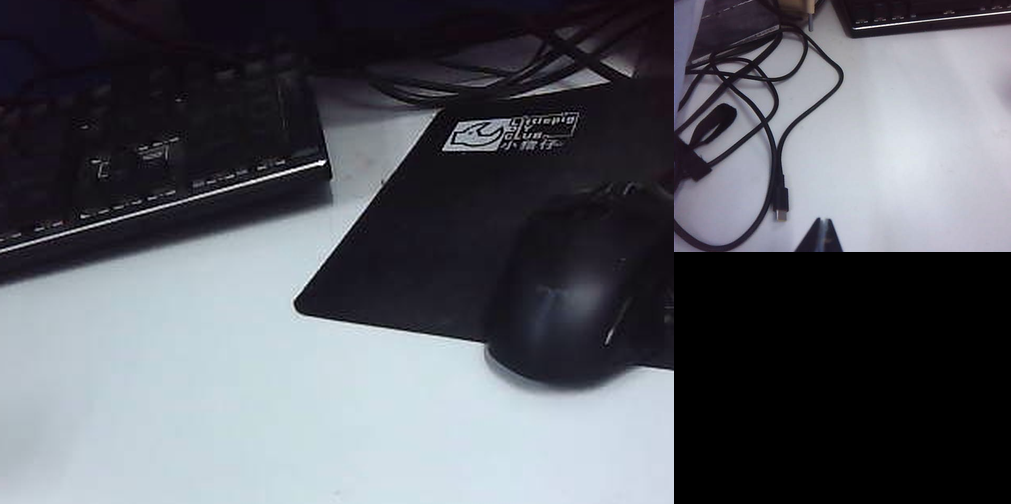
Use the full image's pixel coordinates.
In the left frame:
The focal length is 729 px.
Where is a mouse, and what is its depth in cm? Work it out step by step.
Location: (583, 303)
Edges: (509, 256), (661, 308)
Apparent size = √((661 − 509)² + (308 − 256)²) = 161 px
Real size ≈ 6.1 cm
Depth = focal length × real size / apparent size = 729 × 6.1 / 161 = 27.6 cm
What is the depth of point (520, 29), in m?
0.526
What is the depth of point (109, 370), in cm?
34.0
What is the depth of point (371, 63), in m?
0.553
